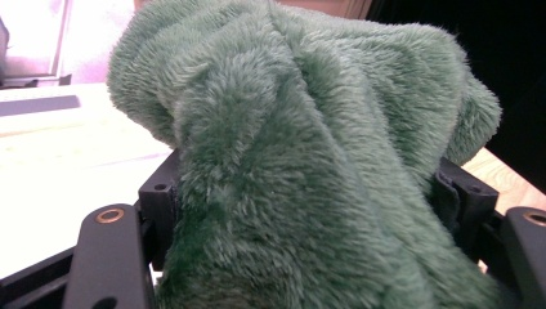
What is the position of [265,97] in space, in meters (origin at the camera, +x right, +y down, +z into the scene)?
(-0.001, -0.014, 0.069)

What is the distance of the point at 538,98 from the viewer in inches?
30.91

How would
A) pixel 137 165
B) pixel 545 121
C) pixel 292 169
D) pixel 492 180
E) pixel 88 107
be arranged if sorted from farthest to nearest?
pixel 545 121 → pixel 492 180 → pixel 137 165 → pixel 88 107 → pixel 292 169

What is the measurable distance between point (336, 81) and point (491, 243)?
0.058 metres

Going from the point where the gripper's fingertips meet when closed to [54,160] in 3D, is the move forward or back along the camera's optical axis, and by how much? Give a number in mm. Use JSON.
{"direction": "forward", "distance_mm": 149}

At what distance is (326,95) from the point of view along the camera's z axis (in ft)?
0.222

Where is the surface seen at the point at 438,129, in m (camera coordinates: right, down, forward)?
(0.045, -0.007, 0.075)

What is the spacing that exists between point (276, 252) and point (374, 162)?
31mm

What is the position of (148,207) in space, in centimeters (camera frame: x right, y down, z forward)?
(-3.3, 1.4, 7.4)

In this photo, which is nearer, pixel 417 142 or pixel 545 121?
pixel 417 142

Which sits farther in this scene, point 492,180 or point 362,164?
point 492,180

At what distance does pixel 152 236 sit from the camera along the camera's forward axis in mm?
75

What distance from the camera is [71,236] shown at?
233mm

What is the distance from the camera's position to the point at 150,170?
11.54 inches

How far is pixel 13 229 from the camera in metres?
0.228

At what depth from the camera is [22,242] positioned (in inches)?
8.75

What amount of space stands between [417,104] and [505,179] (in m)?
0.434

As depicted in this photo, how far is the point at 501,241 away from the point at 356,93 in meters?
0.052

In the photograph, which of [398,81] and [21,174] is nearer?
[398,81]

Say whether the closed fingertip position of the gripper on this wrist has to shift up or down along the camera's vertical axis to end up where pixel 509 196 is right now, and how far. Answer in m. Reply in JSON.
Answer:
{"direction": "down", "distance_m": 0.050}

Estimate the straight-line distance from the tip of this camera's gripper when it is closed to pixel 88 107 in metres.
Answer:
0.224

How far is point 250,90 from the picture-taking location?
7.0 cm

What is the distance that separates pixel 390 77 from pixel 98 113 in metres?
0.262

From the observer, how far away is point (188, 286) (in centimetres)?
6.4

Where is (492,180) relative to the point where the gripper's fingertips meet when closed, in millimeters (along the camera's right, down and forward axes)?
(297, 31, 272)

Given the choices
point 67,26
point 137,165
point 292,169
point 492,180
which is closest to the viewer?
point 292,169

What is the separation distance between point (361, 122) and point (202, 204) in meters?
0.043
